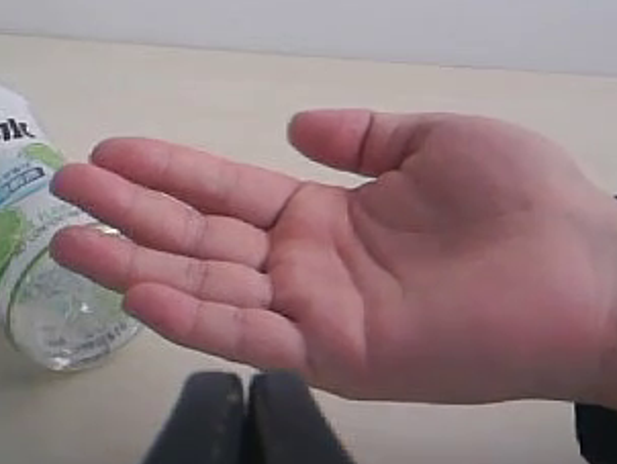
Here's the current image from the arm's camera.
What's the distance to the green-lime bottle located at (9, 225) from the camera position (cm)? Maybe 38.3 centimetres.
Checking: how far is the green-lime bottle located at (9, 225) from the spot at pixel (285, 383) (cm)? Estimated: 29.2 centimetres.
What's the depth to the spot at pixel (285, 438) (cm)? It's about 9.9 centimetres away.
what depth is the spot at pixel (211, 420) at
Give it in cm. 10.2 centimetres from the camera.
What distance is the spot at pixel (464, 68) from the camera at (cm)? Roughly 67.8 centimetres.
